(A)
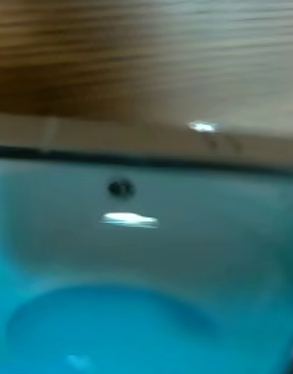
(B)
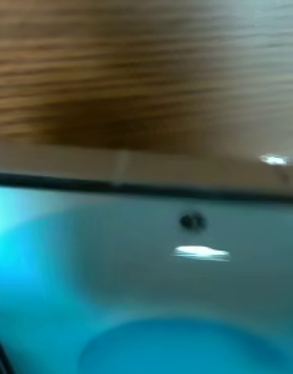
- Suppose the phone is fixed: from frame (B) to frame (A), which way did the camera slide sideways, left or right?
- right
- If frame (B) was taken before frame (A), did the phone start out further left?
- no
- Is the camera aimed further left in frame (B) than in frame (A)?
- yes
